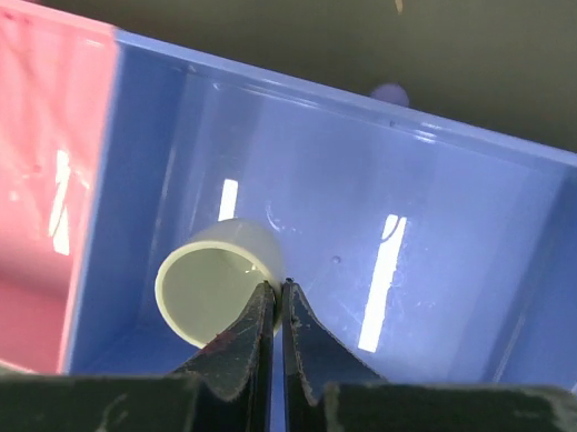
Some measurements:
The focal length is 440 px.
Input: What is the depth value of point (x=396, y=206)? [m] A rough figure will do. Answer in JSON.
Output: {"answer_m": 0.24}
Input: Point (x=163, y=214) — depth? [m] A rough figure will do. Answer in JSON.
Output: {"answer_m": 0.26}
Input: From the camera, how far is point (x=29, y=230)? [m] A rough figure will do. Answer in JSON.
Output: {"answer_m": 0.27}
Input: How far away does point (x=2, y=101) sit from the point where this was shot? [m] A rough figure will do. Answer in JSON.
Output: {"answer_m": 0.26}
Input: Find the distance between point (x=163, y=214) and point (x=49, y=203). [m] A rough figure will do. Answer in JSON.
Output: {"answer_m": 0.07}
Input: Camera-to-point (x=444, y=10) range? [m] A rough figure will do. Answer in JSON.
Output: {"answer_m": 0.22}
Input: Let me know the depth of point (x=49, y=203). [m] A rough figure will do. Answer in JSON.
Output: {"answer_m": 0.27}
